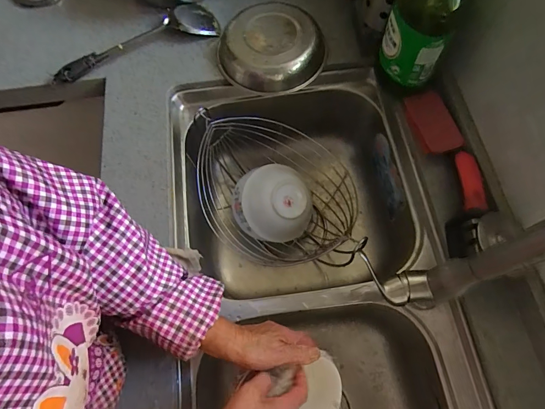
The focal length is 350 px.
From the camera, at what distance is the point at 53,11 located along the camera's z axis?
73.9 cm

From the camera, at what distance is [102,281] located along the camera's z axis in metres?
0.357

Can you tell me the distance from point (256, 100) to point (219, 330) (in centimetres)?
44.0

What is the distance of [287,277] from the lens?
70.9cm

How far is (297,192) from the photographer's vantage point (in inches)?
25.32

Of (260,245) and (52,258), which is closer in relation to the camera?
(52,258)

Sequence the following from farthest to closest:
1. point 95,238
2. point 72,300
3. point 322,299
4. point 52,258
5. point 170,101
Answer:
1. point 170,101
2. point 322,299
3. point 95,238
4. point 72,300
5. point 52,258

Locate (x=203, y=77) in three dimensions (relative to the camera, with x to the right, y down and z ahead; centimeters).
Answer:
(-12.8, -23.6, 65.3)

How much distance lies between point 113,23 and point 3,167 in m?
0.635

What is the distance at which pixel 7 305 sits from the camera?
209 millimetres

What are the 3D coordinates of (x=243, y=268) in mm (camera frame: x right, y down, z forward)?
(-61, 133, 727)

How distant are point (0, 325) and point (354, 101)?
62.9cm

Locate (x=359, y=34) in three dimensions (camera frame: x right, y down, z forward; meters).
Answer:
(0.172, -0.335, 0.691)

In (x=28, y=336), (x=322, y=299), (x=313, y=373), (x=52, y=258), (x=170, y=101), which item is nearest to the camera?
(x=28, y=336)

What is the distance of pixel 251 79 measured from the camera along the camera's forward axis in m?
0.636

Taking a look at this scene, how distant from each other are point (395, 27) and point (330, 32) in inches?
9.12

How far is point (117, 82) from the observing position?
65.9cm

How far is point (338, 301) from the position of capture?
532 millimetres

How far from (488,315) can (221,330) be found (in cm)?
35.4

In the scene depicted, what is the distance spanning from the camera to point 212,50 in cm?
69.3

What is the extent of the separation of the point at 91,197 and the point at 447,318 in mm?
483

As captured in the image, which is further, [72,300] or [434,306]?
[434,306]

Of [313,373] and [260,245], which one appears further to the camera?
[260,245]
